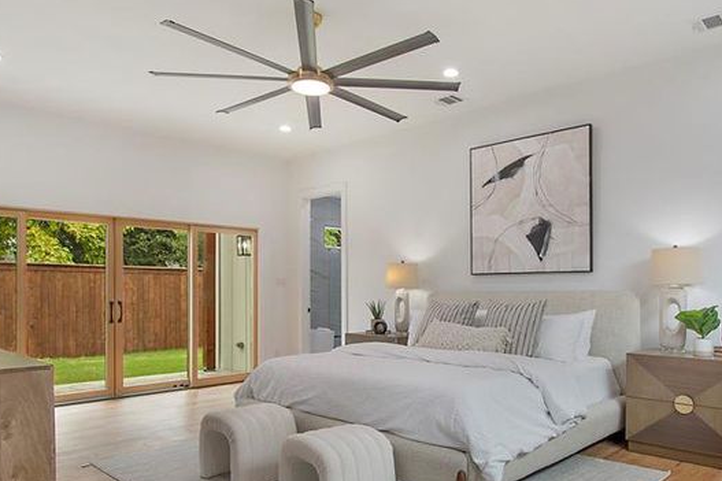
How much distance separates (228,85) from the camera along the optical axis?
5215mm

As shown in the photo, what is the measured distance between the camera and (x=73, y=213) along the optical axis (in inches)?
248

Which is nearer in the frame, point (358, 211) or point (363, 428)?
point (363, 428)

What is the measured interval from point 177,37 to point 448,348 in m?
2.99

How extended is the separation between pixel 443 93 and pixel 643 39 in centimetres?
179

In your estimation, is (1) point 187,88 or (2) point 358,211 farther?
(2) point 358,211

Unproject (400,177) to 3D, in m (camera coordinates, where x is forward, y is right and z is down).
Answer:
(6.50, 0.48, -0.69)

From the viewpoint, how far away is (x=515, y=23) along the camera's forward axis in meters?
3.86

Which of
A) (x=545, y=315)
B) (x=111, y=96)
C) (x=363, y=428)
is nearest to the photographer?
(x=363, y=428)

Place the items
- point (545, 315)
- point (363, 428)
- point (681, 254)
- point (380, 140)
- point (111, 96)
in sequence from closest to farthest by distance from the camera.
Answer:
point (363, 428), point (681, 254), point (545, 315), point (111, 96), point (380, 140)

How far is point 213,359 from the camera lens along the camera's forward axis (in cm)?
728

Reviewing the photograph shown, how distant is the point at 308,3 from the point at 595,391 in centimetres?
304

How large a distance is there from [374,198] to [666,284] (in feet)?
12.1

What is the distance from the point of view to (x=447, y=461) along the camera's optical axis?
2.70 meters

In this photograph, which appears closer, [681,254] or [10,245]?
[681,254]

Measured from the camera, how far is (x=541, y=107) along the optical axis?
16.9 ft

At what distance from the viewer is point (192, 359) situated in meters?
6.93

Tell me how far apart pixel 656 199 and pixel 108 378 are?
18.9ft

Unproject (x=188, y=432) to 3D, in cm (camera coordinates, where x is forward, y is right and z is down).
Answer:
(471, -139, 159)

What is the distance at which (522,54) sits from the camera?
435 centimetres

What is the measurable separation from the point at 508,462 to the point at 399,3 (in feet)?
9.17

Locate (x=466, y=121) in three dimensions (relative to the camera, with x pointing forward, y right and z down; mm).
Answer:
(5816, 1097, -1194)

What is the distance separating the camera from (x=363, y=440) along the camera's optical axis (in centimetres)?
278
